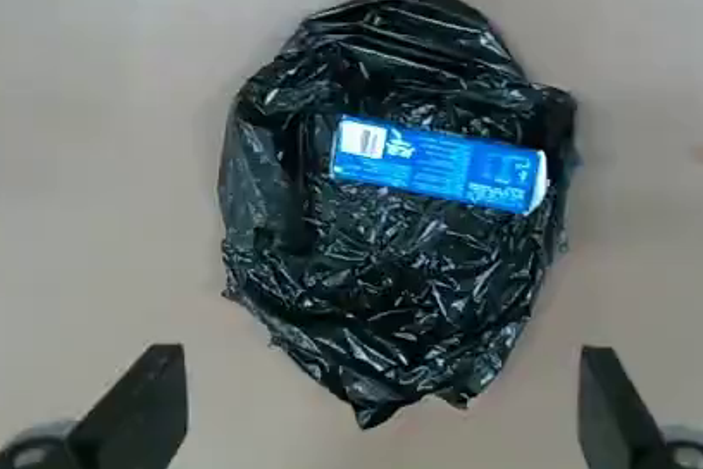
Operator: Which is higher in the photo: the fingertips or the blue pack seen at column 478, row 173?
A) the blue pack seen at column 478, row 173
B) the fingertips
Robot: A
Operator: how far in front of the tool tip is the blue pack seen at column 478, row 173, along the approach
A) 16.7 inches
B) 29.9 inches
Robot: A
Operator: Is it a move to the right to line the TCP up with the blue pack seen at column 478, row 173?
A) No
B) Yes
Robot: B
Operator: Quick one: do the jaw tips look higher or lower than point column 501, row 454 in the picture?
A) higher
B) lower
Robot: A
